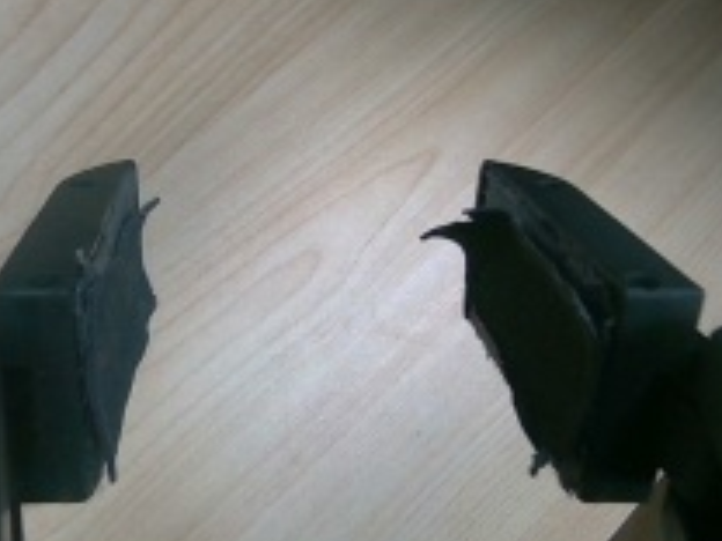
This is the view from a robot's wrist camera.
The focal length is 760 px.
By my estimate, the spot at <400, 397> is 9 inches from the camera.
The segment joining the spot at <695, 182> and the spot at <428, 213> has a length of 4 inches.
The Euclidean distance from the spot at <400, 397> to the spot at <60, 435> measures 6 inches.
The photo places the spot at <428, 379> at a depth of 9 inches.
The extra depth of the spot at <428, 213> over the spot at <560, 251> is 6 inches.
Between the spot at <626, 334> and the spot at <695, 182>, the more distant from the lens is the spot at <695, 182>.
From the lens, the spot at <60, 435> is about 3 inches away.
